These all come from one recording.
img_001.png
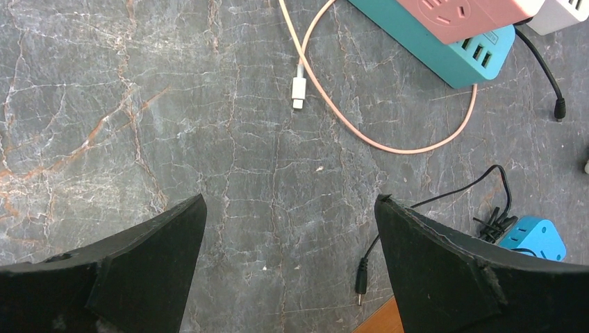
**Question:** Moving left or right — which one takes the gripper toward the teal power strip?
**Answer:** Right.

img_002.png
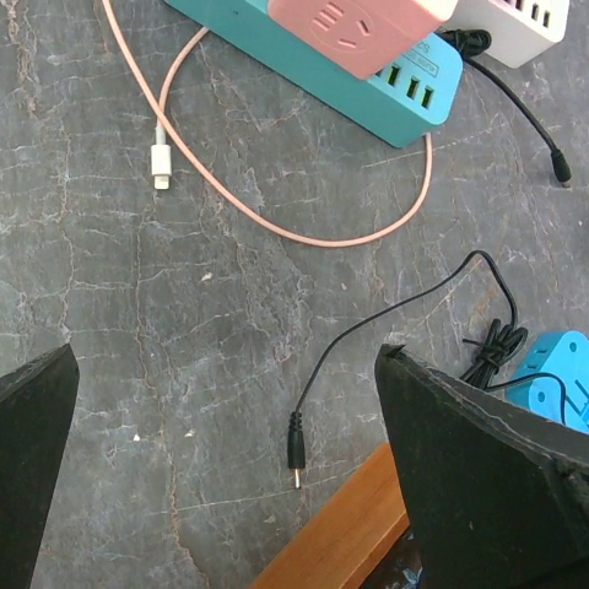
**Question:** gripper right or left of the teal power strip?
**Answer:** Left.

